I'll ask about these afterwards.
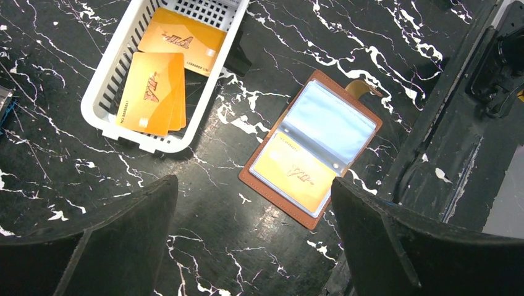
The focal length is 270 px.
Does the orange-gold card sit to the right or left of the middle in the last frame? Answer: left
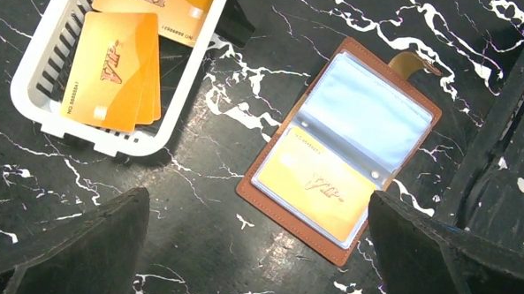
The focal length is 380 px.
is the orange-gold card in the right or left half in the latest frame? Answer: left
